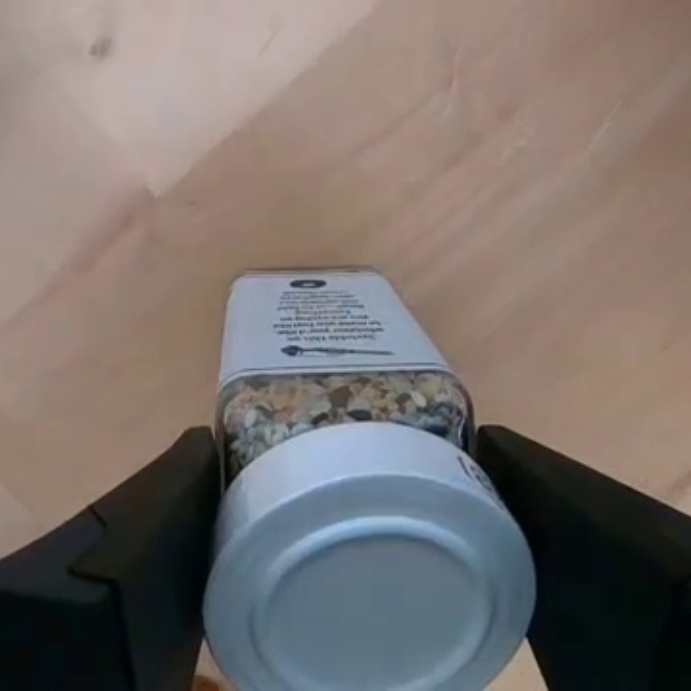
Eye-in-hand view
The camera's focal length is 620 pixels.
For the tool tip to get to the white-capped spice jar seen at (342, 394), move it 0.1 centimeters to the left, 1.7 centimeters up and 1.0 centimeters back.
